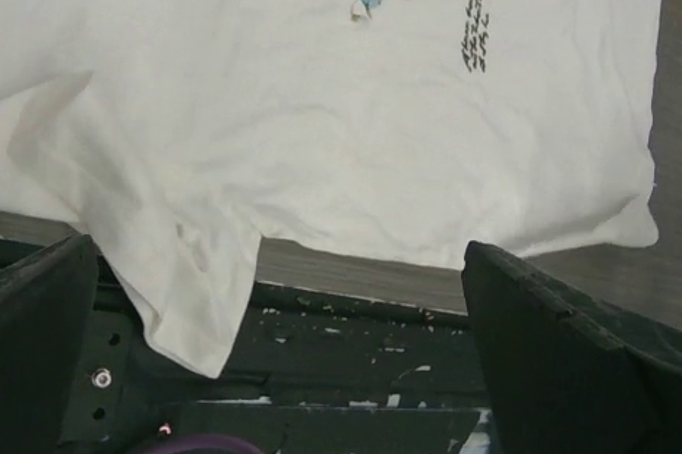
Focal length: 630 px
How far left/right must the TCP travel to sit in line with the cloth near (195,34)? 50 mm to the left
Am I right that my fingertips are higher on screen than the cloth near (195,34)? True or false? false
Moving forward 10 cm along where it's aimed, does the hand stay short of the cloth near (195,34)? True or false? true
